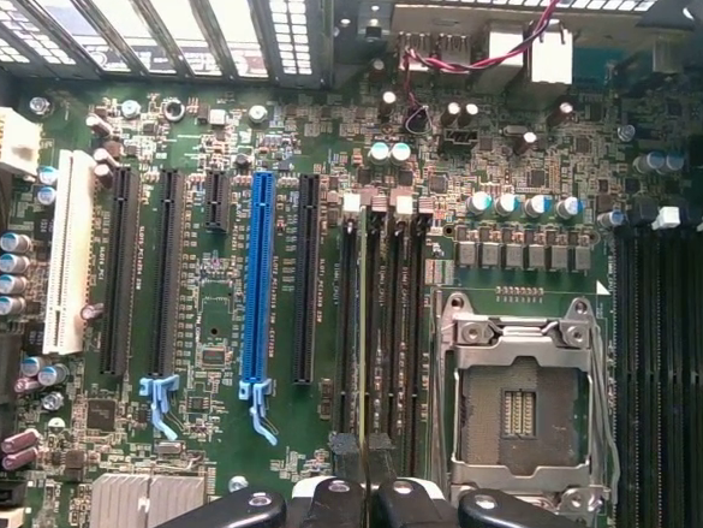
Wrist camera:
- sensor-to-point at column 617, row 29 distance: 7.8 in
- the point at column 113, row 318 / the point at column 121, row 102 distance: 3.9 in
- the point at column 121, row 102 depth (from camera): 8.4 in
- the point at column 569, row 479 depth (from camera): 8.0 in
- farther one between the point at column 113, row 318 and the point at column 297, row 13: The point at column 113, row 318
